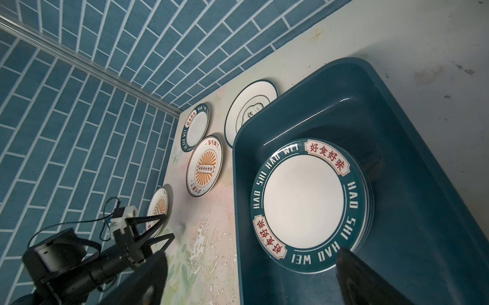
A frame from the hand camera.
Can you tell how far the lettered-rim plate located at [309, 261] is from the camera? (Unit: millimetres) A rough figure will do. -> 217
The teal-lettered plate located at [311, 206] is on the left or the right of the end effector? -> right
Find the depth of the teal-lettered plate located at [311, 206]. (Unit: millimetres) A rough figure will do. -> 239
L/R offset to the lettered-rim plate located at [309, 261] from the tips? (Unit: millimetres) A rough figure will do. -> 79 right
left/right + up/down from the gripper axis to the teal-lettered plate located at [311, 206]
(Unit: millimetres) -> 90 right, 74 down
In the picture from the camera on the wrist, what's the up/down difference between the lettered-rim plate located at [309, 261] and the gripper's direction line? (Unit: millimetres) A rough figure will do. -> 117 down
